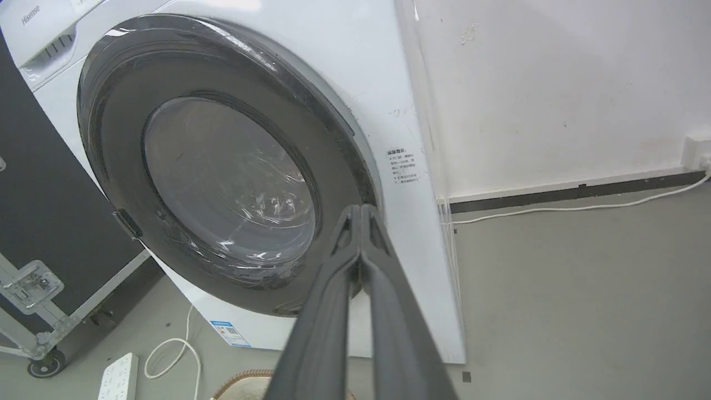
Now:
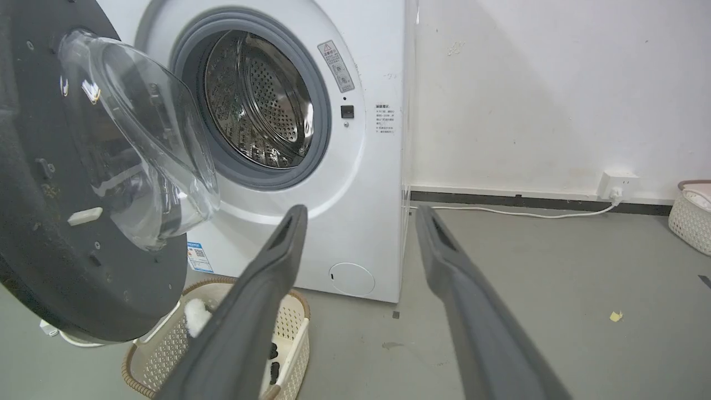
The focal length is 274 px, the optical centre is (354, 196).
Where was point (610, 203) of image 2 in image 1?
[703, 173]
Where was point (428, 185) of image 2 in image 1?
[468, 194]
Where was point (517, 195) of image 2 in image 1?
[581, 185]
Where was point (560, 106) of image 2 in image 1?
[615, 70]
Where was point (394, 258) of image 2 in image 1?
[451, 318]
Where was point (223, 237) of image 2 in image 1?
[250, 314]
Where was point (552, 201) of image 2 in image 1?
[626, 183]
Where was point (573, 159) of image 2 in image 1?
[644, 130]
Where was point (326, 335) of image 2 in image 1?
out of view
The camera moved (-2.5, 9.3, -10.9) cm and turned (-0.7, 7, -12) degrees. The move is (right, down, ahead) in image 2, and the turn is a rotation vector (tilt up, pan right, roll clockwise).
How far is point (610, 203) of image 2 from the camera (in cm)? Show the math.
Match in image 1: (703, 173)
Lens distortion: too large to triangulate
Estimated depth: about 92.4 cm
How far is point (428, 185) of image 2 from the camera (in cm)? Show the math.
Match in image 1: (468, 194)
Lens distortion: small
With the camera's turn undone = (468, 194) rotated by (0.7, -7, 12) degrees = (429, 210)
Parallax in y = 210 - 185 = 25 px
Pixels from centre = 210 - 196 = 14 px
Depth = (focal length * move down - pixels from centre * move ahead) / parallax = (274 * 9.3 - 14 * (-10.9)) / 25 = (2548.2 - (-152.6)) / 25 = 2700.8 / 25 = 108.0 cm
